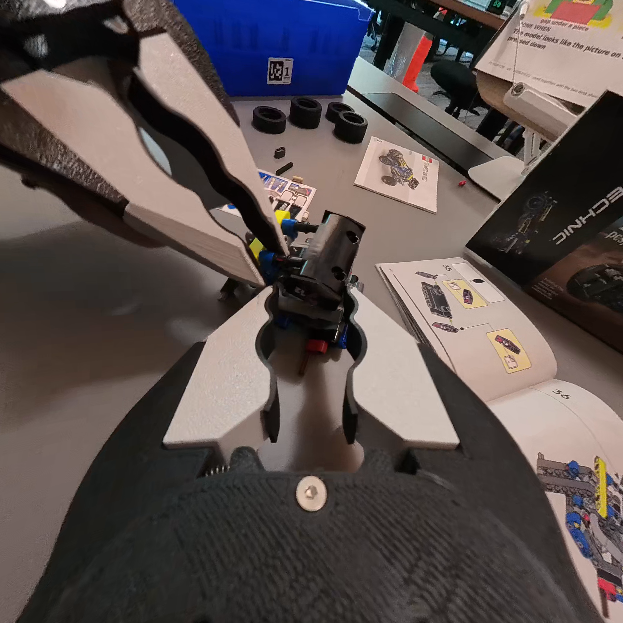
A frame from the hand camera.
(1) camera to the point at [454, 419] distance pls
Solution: 6.8 cm.
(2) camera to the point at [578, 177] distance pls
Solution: 19.7 cm.
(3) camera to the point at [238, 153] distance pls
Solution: 12.2 cm.
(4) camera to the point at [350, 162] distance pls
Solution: 34.0 cm.
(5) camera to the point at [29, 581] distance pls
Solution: 10.5 cm.
